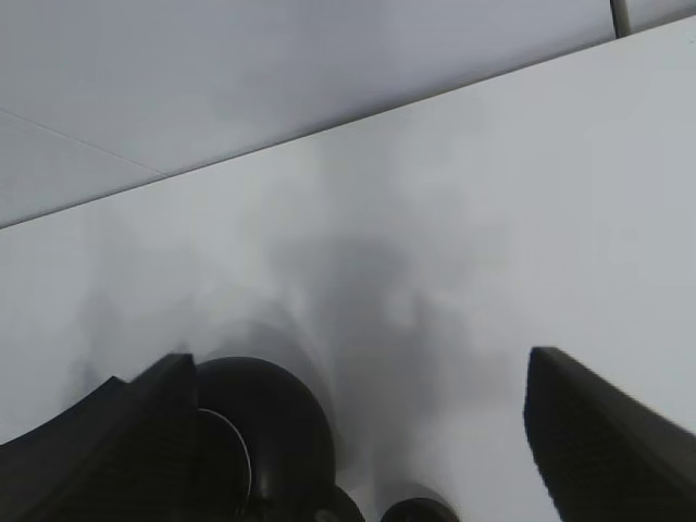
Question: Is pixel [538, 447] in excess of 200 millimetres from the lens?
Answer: no

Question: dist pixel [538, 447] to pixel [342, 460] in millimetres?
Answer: 329 millimetres

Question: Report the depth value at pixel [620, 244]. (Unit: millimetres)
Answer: 339 millimetres

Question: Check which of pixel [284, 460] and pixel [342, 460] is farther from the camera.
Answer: pixel [342, 460]

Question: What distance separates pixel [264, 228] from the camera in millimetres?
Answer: 484 millimetres

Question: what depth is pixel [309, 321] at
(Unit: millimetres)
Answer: 433 millimetres

